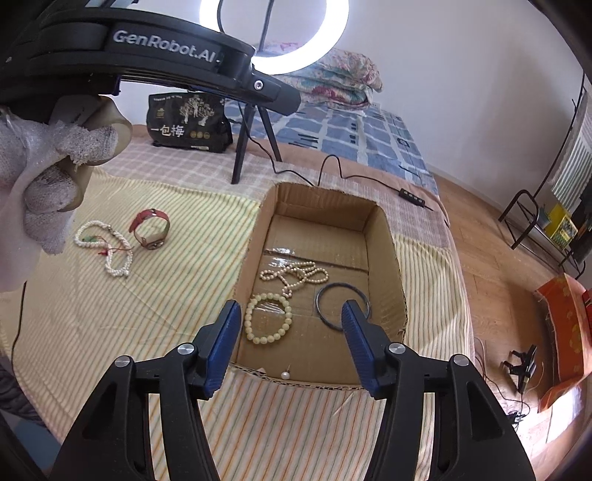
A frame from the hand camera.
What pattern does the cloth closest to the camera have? It has thin coloured stripes on a pale yellow background.
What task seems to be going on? Sorting jewellery into a box
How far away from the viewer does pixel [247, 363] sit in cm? 21.4 centimeters.
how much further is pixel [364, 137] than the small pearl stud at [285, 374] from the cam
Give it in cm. 53.9 centimeters.
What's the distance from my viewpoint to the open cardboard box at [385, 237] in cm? 29.3 centimeters.
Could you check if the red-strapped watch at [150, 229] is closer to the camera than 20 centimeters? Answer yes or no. No.
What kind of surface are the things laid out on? They are on a bed or similar flat surface covered with cloth sheets.
